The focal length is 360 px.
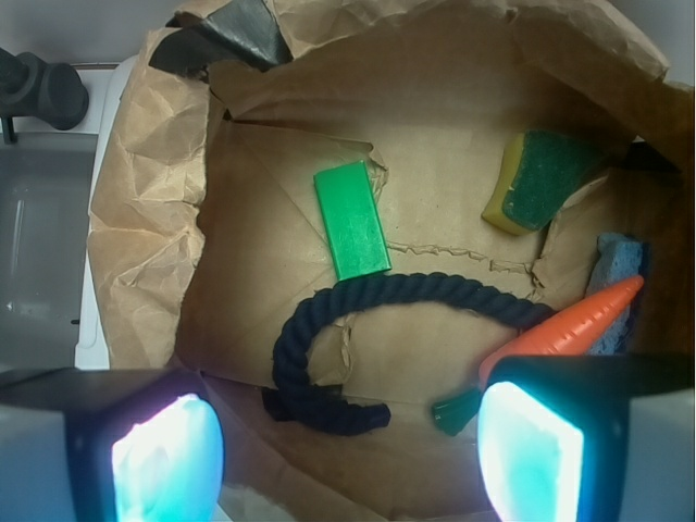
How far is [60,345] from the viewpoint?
30.3 cm

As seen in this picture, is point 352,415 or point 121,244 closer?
point 121,244

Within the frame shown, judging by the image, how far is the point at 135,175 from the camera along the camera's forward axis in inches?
4.19

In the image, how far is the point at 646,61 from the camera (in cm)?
11.9

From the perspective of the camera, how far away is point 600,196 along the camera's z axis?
0.20 metres

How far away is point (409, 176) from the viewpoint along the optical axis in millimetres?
210

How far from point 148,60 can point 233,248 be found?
124 mm

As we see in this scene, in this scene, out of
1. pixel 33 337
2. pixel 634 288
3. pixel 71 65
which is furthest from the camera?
pixel 33 337

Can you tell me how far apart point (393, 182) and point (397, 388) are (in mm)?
121

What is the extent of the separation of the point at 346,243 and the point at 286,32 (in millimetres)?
105

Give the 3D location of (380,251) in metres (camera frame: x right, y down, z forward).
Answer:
(0.026, -0.008, 0.190)

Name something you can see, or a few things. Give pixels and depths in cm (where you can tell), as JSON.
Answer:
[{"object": "blue sponge", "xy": [617, 268], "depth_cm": 17.6}, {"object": "green block", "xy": [350, 218], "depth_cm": 19.3}, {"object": "green-and-yellow sponge", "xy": [537, 179], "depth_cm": 17.9}, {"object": "rolled-down brown paper bag", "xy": [143, 197], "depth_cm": 10.8}, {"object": "orange carrot", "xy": [559, 332], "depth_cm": 17.4}, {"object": "dark blue rope", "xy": [356, 291]}]

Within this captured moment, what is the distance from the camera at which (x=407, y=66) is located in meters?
0.18

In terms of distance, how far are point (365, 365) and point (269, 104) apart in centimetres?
16.0

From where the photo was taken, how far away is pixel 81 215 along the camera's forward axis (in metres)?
0.30

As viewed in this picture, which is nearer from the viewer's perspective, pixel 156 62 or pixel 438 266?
pixel 156 62

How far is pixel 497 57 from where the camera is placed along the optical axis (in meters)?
0.17

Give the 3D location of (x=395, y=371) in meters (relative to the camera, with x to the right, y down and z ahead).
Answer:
(0.038, 0.062, 0.209)
